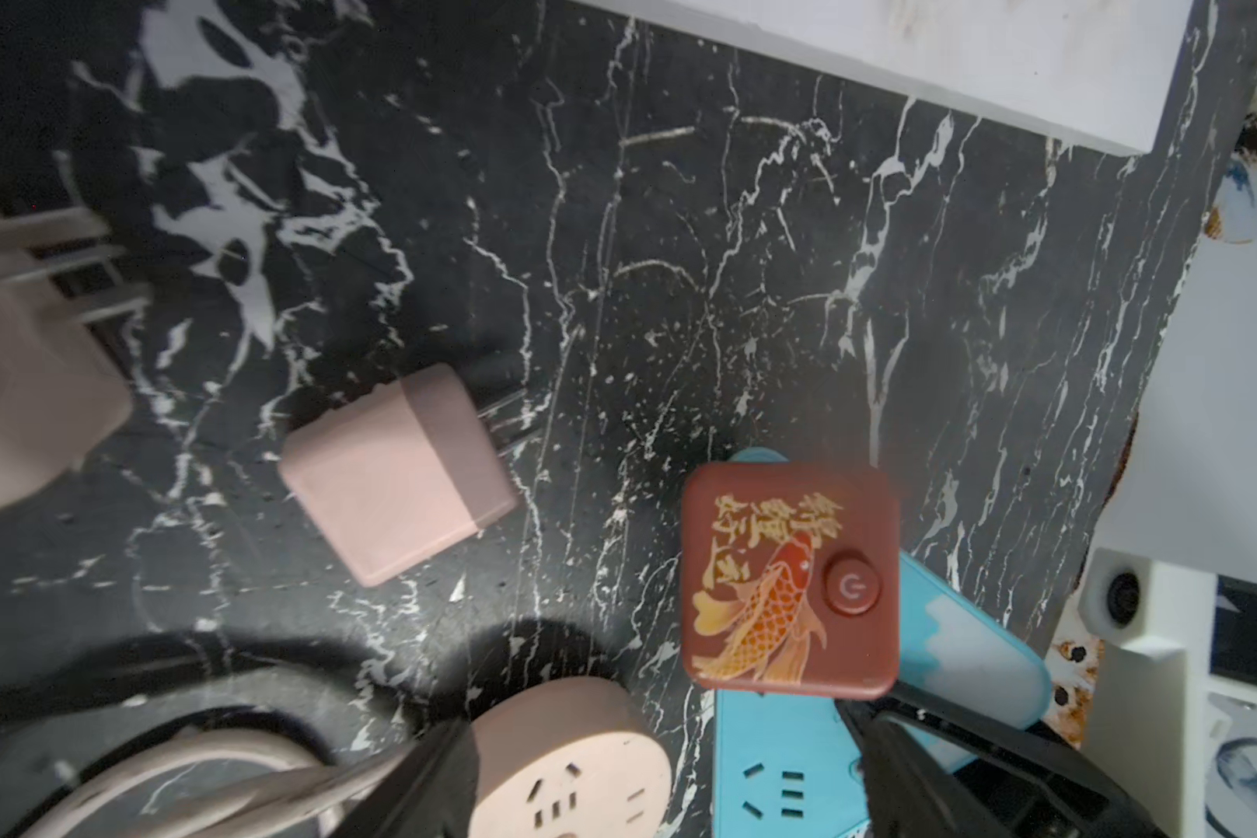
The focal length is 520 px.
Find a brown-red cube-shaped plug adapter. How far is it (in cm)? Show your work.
Pixel: (790, 581)
Edges: (681, 579), (898, 581)
Apparent span = sqrt((898 - 681)^2 + (581 - 579)^2) = 217 px
Real span: about 5.4 cm
Distance = focal length * real span / apparent span = 520 * 5.4 / 217 = 12.9 cm
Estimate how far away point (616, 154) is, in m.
0.16
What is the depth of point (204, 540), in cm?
13.5
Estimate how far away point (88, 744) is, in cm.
13.4
